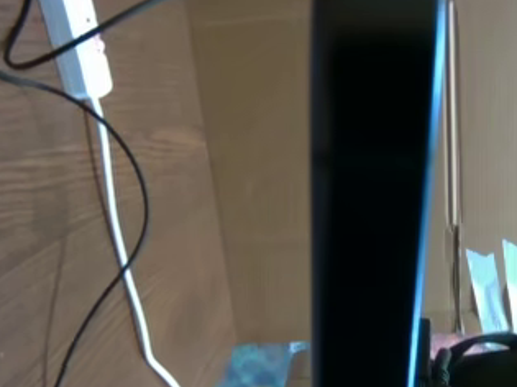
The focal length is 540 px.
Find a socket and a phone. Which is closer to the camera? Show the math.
Socket: pixel (76, 22), depth ≈ 49.4 cm
Phone: pixel (378, 218), depth ≈ 4.7 cm
Depths: 4.7 < 49.4
Closer: phone
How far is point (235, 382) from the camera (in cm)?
110.2
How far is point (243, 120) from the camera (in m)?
0.947
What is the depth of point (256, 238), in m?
1.010
